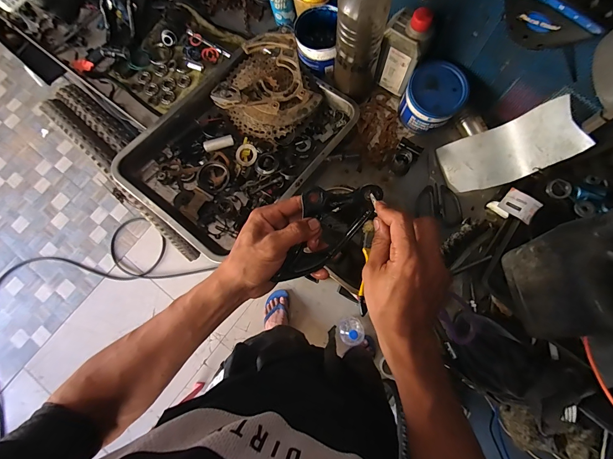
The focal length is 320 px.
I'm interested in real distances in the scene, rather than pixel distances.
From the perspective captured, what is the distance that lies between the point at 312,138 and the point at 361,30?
213mm

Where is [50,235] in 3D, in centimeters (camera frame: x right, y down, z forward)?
(-119.2, 2.4, 153.9)

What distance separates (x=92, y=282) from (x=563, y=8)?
1.765m

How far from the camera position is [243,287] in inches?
13.95

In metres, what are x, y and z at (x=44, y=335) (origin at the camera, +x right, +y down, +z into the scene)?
(-1.138, 0.461, 1.451)

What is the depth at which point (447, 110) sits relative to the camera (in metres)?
0.542

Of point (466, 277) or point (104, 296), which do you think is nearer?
point (466, 277)

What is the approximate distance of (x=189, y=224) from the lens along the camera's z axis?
0.579m

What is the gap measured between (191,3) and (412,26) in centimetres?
51.0

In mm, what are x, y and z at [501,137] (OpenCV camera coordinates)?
(354, -168, 560)

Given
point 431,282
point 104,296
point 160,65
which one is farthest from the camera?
point 104,296

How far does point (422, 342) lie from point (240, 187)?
0.410 metres

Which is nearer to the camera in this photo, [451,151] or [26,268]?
[451,151]

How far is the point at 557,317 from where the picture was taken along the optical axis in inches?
15.71

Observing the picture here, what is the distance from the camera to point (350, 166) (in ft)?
2.061

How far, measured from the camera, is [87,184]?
1.575m

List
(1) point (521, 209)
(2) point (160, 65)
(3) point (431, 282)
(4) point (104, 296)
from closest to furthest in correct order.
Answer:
(3) point (431, 282) → (1) point (521, 209) → (2) point (160, 65) → (4) point (104, 296)

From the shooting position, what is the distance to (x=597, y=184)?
0.524 meters

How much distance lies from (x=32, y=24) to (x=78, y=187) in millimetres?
1010

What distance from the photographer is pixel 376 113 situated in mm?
635

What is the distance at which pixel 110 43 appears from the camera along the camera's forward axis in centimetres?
69.1

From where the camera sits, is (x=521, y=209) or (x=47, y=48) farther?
(x=47, y=48)

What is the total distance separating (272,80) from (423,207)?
0.373 m
